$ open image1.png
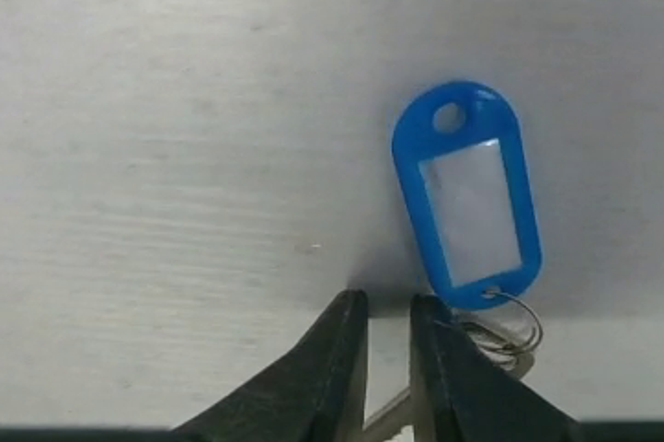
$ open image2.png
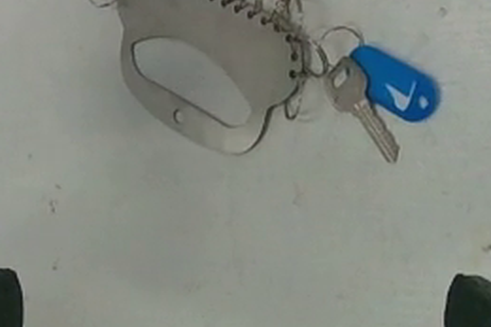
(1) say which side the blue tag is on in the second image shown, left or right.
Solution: right
